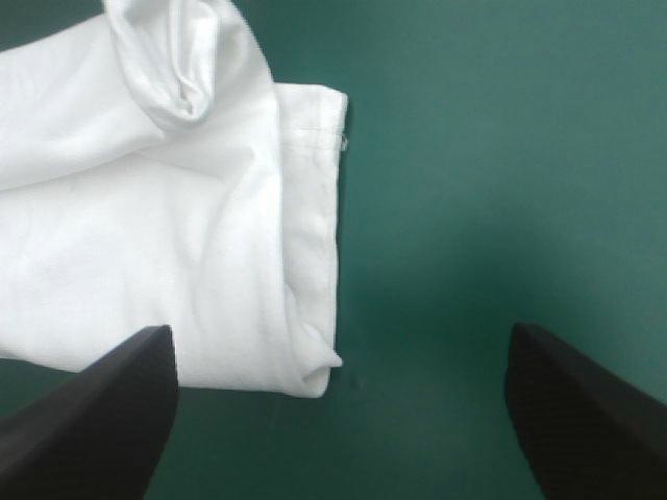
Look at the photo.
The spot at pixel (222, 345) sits 186 millimeters from the camera.
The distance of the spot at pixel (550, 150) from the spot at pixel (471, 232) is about 41 millimeters.
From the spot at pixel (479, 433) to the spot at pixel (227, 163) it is 139 millimeters.
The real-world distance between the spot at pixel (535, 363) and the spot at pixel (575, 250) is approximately 95 millimeters.
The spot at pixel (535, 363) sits 106 millimeters from the camera.
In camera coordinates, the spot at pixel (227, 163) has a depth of 193 millimeters.
